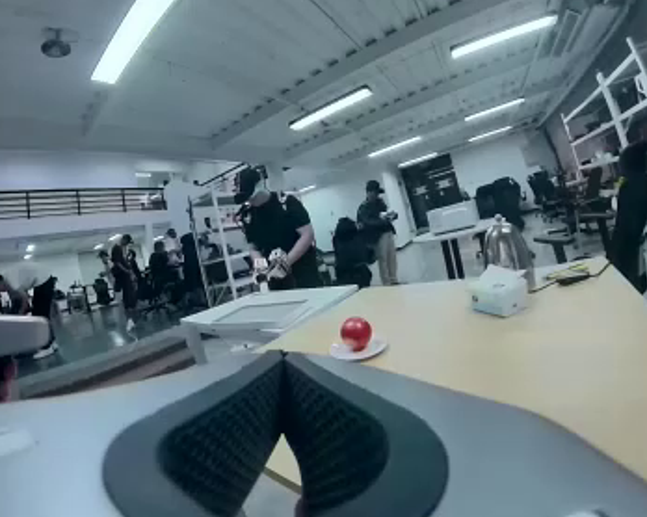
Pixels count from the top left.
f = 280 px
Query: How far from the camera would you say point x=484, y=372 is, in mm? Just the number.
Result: 485
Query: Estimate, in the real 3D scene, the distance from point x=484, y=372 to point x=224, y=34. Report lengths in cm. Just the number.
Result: 266.7
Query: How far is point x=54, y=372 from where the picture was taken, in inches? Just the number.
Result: 77.7
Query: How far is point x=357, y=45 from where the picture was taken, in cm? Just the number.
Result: 242.1
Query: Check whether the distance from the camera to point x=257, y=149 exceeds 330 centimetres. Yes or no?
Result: Yes.
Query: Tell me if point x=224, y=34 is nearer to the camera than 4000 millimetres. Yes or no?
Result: Yes.
